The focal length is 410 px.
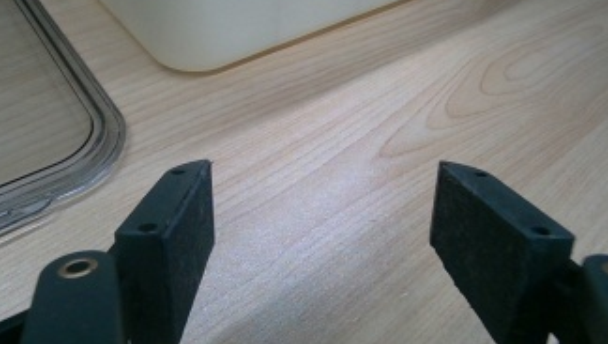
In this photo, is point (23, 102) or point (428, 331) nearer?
point (428, 331)

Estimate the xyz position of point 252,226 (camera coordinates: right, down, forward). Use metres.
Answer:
(-0.018, 0.019, 0.142)

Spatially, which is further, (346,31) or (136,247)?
(346,31)

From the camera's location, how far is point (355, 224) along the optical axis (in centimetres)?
14.7

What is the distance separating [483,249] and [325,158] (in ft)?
0.301

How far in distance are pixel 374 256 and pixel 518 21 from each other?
0.205 meters

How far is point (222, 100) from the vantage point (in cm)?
18.4

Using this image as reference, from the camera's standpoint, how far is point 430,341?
12.3 cm

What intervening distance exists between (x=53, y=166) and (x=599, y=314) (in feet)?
0.523

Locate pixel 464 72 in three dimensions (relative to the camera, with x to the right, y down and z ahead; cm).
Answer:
(8.4, -5.2, 21.7)

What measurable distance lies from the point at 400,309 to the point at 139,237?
0.089 metres

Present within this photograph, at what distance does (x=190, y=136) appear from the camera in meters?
0.167

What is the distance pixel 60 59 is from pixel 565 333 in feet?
0.691

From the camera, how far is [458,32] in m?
0.244

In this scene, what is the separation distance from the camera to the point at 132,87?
0.184 metres

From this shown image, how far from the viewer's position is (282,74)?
7.93 inches

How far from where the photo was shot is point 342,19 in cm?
23.0

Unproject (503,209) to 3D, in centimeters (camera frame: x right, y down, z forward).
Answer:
(3.7, 0.7, 7.7)

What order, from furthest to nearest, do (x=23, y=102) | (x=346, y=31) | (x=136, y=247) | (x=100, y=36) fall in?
(x=346, y=31), (x=100, y=36), (x=23, y=102), (x=136, y=247)

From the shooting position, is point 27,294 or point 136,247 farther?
point 27,294

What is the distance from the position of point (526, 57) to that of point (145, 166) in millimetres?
211

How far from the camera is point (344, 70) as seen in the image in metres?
0.208

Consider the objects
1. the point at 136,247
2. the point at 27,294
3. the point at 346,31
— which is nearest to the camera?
the point at 136,247
